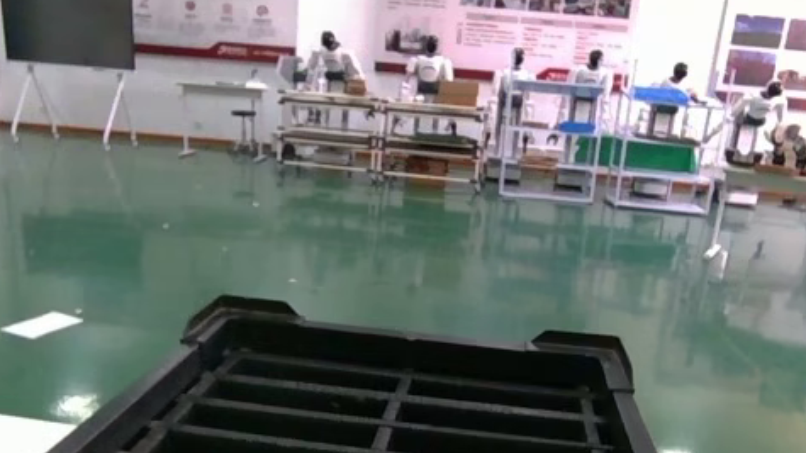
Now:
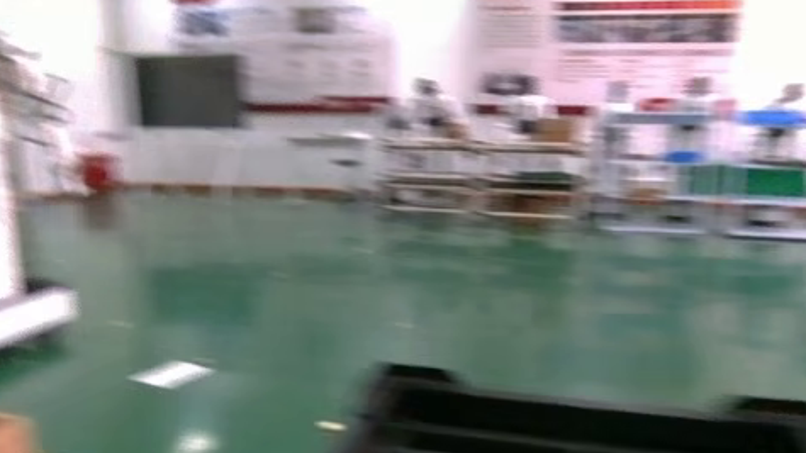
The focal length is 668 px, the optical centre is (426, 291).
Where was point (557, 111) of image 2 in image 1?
[458, 74]
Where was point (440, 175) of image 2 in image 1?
[338, 131]
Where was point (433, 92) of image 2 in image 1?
[332, 45]
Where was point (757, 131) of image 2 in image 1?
[643, 106]
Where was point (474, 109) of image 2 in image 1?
[375, 66]
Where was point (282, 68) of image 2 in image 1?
[177, 8]
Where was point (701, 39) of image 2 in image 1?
[599, 13]
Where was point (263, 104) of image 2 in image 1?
[156, 45]
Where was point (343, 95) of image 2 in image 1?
[242, 42]
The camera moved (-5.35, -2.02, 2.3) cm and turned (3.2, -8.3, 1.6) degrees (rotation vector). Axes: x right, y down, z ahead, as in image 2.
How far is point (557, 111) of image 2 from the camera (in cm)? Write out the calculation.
Match in image 1: (458, 74)
Lens distortion: small
Corrected for the turn = (458, 74) rotated by (-3.2, 8.3, -1.6) degrees = (549, 109)
Shift in x = 549 - 557 = -8 px, too small to triangulate
Depth by eye ≈ 603.4 cm
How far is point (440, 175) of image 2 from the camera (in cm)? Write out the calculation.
Match in image 1: (338, 131)
Lens distortion: small
Corrected for the turn = (338, 131) rotated by (-3.2, 8.3, -1.6) degrees = (432, 172)
Shift in x = 432 - 440 = -8 px, too small to triangulate
Depth by eye ≈ 601.3 cm
